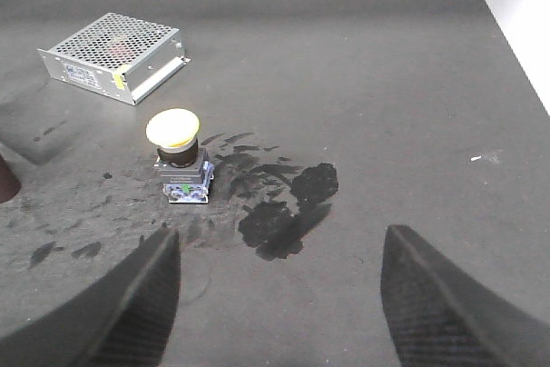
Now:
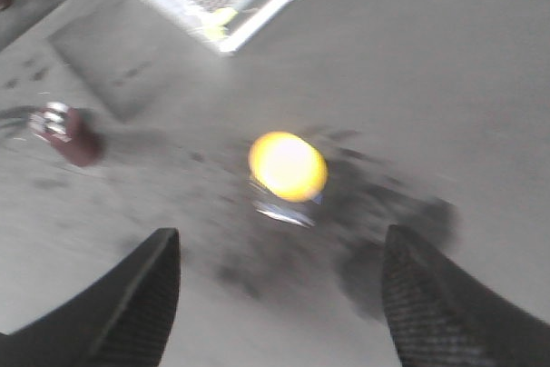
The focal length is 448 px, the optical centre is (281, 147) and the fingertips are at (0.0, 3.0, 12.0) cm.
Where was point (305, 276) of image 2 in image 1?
[211, 240]
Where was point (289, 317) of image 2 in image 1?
[199, 274]
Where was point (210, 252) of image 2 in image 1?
[122, 241]
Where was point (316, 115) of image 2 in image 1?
[212, 129]
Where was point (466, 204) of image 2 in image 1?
[343, 162]
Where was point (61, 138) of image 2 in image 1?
out of view
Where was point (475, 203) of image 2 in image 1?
[350, 160]
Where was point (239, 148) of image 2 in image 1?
[145, 162]
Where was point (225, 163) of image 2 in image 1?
[133, 175]
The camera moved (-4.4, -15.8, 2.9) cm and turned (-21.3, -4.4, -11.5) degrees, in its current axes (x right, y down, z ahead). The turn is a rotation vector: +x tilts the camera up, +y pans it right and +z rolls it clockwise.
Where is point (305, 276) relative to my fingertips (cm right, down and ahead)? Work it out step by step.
In image 1: (211, 240)
Lens distortion: small
With the camera's turn undone = (211, 240) rotated by (21.3, 4.4, 11.5) degrees = (246, 60)
Parallax in y = 60 - 276 = -216 px
Pixels from centre = 60 - 147 = -87 px
Depth = (focal length · move down - pixels from centre · move ahead) / parallax = (448 · (-15.8) - (-87) · 2.9) / (-216) = (-7078.4 - (-252.3)) / (-216) = -6826.1 / (-216) = 31.6 cm
Right of the camera = (x - centre x) · depth / focal length = (305 - 281) · 31.6 / 448 = 1.7 cm
Down from the camera = (y - centre y) · depth / focal length = (276 - 147) · 31.6 / 448 = 9.1 cm
Offset = (right, down, depth) - fingertips = (1.7, 9.1, 31.6) - (0.0, 3.0, 12.0) = (1.7, 6.1, 19.6) cm
Between the fingers? no
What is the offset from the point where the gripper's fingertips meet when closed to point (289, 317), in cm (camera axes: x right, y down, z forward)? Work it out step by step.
In image 1: (199, 274)
Lens distortion: small
With the camera's turn undone = (199, 274) rotated by (21.3, 4.4, 11.5) degrees = (230, 90)
Parallax in y = 90 - 317 = -227 px
Pixels from centre = 90 - 147 = -57 px
Depth = (focal length · move down - pixels from centre · move ahead) / parallax = (448 · (-15.8) - (-57) · 2.9) / (-227) = (-7078.4 - (-165.3)) / (-227) = -6913.1 / (-227) = 30.5 cm
Right of the camera = (x - centre x) · depth / focal length = (289 - 281) · 30.5 / 448 = 0.5 cm
Down from the camera = (y - centre y) · depth / focal length = (317 - 147) · 30.5 / 448 = 11.6 cm
Offset = (right, down, depth) - fingertips = (0.5, 11.6, 30.5) - (0.0, 3.0, 12.0) = (0.5, 8.6, 18.5) cm
Between the fingers? no
